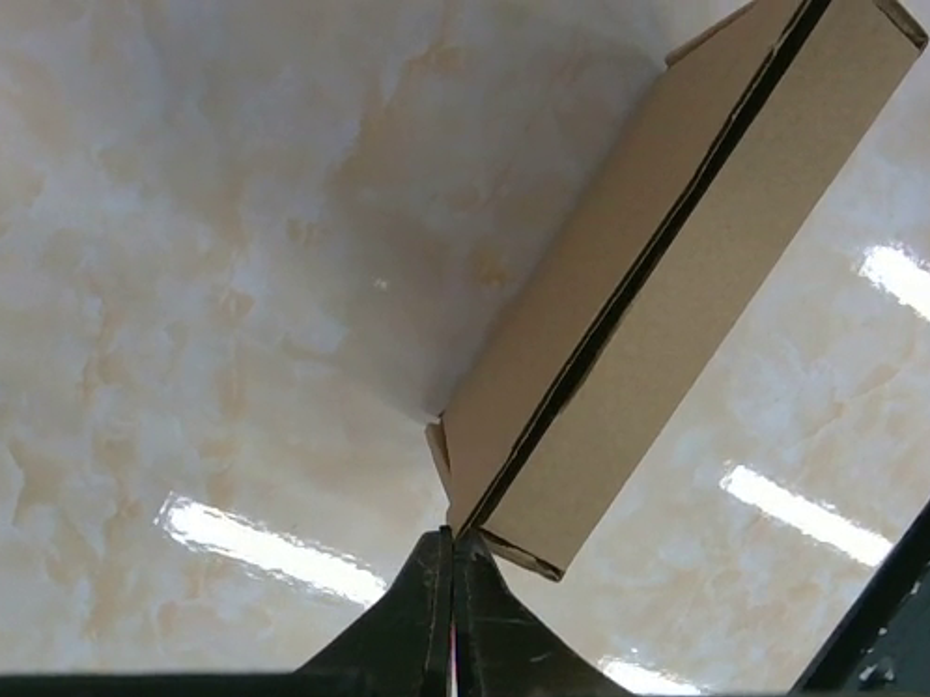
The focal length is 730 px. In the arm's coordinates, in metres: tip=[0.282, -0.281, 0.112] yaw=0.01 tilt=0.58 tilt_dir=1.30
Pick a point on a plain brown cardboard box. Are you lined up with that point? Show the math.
Plain brown cardboard box: at (760, 111)
Where the gripper would land: (404, 418)
Offset right in the image: about 0.061 m
Offset up in the image: about 0.082 m
Image right, in the arm's axes = (cos(yaw), sin(yaw)) = (cos(0.01), sin(0.01)) = (1.000, 0.010)
Image up, in the arm's axes = (-sin(yaw), cos(yaw)) = (-0.010, 1.000)
Move = offset right * image right + offset up * image up = 0.061 * (1.000, 0.010) + 0.082 * (-0.010, 1.000) = (0.060, 0.083) m
New position = tip + move = (0.282, -0.281) + (0.060, 0.083) = (0.342, -0.198) m
Length of the move = sqrt(0.060^2 + 0.083^2) = 0.102 m
Lined up (within 0.02 m)? 0.102 >= 0.02, so no
